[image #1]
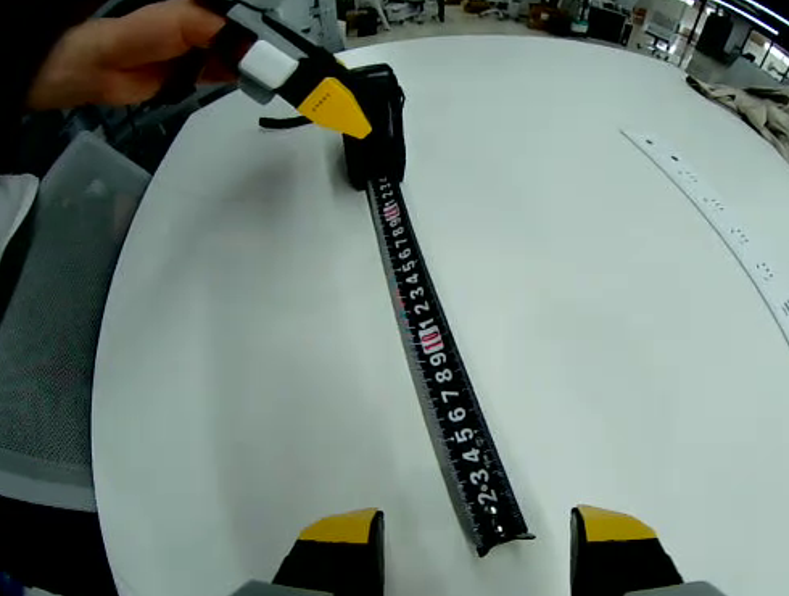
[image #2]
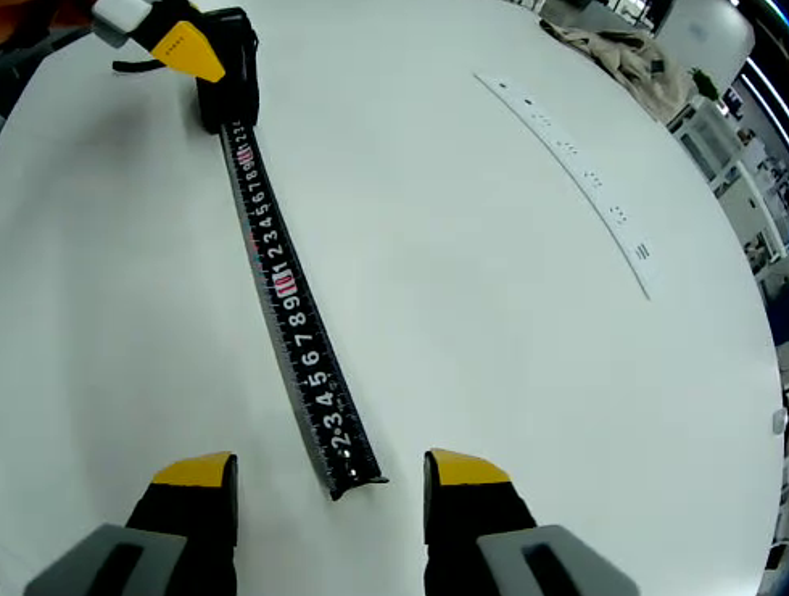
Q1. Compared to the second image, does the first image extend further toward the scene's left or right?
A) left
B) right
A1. A

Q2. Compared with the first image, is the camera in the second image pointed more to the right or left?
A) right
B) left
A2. A

